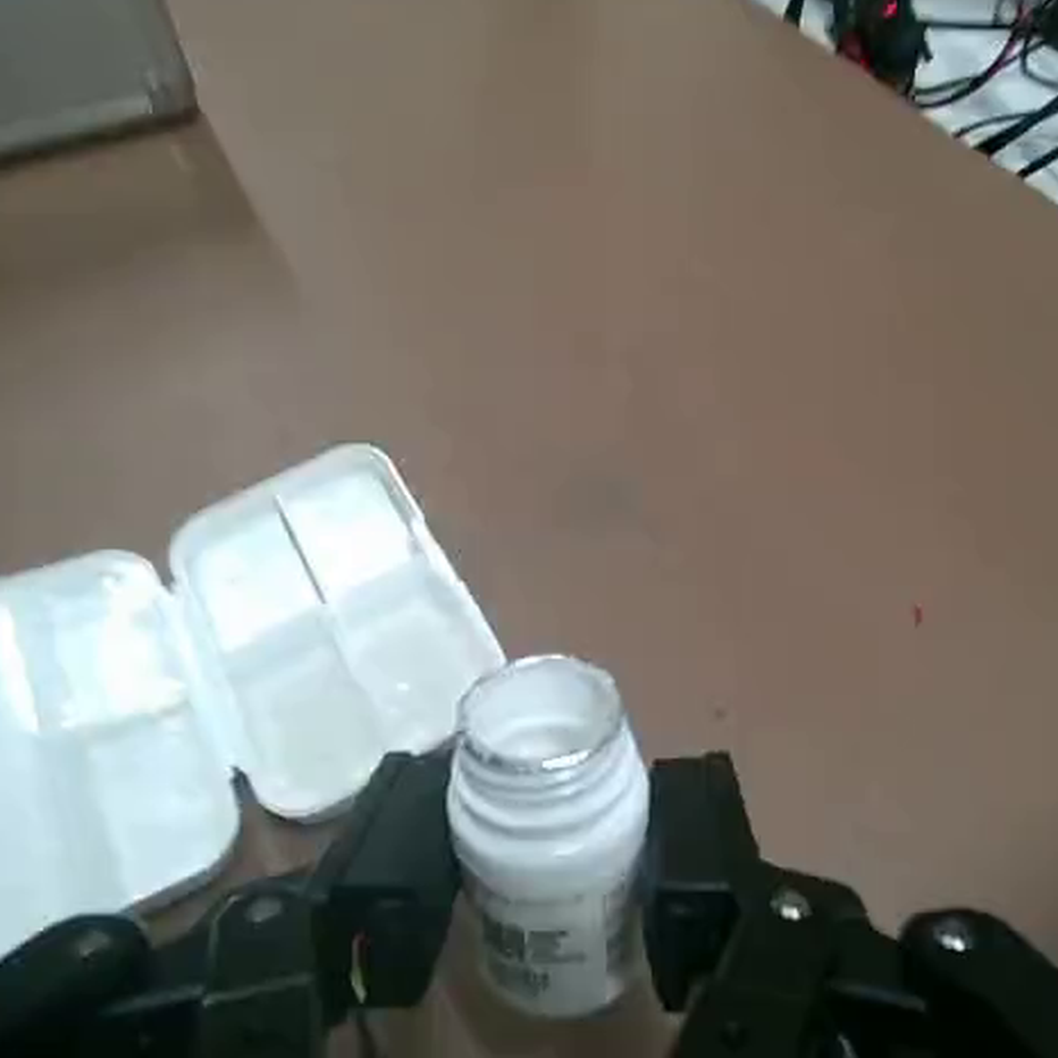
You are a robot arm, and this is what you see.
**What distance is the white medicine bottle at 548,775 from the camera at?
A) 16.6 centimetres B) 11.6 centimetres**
B

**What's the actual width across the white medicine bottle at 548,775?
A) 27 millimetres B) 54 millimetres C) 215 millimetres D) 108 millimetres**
A

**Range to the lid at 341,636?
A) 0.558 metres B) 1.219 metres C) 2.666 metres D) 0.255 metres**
D

